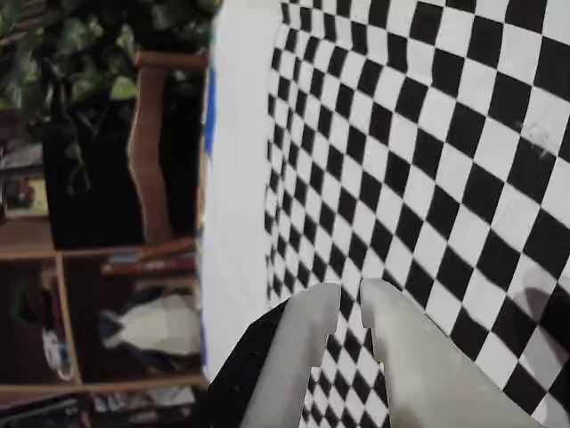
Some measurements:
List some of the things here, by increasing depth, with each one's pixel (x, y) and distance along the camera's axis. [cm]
black and white checkered cloth: [423, 147], 22.3 cm
penguin plush toy: [159, 325], 130.1 cm
wooden shelf: [29, 239], 152.7 cm

